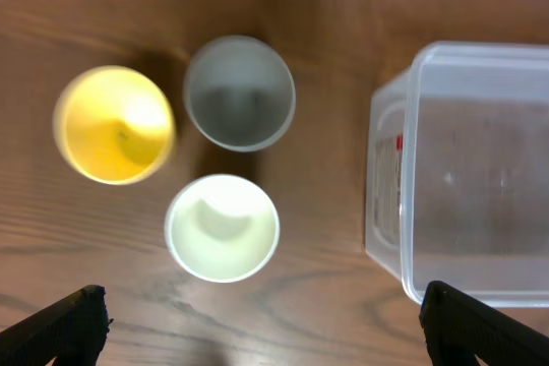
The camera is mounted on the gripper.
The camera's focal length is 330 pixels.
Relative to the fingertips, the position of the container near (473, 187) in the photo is higher.
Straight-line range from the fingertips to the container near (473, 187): 33.0 cm.
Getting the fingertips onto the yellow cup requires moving 12.7 cm to the left, 0.0 cm up and 20.9 cm forward.
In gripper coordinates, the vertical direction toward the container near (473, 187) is down.
